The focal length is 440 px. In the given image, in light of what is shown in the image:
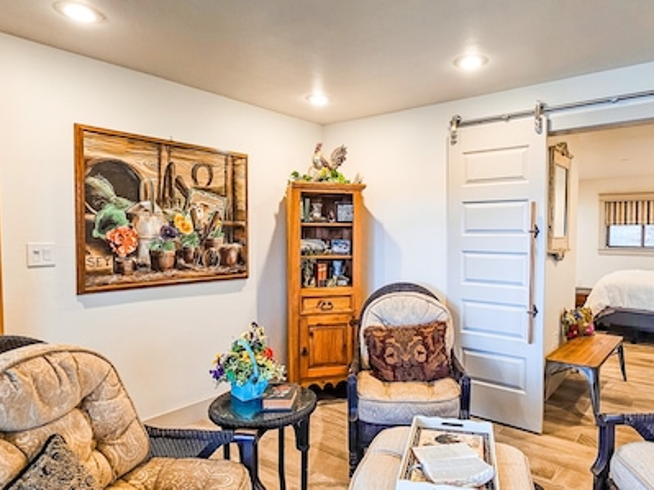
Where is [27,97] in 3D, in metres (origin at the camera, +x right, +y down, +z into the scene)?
(-1.58, -0.79, 2.52)

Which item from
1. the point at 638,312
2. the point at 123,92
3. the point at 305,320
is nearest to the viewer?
the point at 123,92

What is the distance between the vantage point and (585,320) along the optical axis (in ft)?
11.9

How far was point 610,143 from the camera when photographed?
448cm

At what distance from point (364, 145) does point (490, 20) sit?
188cm

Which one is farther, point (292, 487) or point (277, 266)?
point (277, 266)

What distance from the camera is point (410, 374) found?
268 cm

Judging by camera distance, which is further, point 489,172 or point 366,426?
point 489,172

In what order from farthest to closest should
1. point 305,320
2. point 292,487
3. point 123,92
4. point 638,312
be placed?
1. point 638,312
2. point 305,320
3. point 123,92
4. point 292,487

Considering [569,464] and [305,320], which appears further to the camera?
[305,320]

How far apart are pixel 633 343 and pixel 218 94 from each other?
5527 mm

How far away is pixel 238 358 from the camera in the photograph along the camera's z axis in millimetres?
2137

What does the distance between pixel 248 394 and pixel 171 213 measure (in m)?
1.51

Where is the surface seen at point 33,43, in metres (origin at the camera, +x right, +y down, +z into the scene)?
(-1.55, -1.08, 2.52)

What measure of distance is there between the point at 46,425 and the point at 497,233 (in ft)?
8.76

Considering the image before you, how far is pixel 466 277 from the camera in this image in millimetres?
3185

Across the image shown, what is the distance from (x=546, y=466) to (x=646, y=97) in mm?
2276

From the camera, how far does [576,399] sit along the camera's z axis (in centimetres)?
346

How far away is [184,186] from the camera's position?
3161mm

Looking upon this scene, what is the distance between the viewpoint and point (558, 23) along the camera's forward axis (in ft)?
6.53

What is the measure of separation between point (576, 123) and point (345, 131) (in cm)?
194

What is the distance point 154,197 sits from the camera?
3021 mm

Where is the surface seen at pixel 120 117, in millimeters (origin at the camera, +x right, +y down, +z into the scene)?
(-1264, -797, 2877)
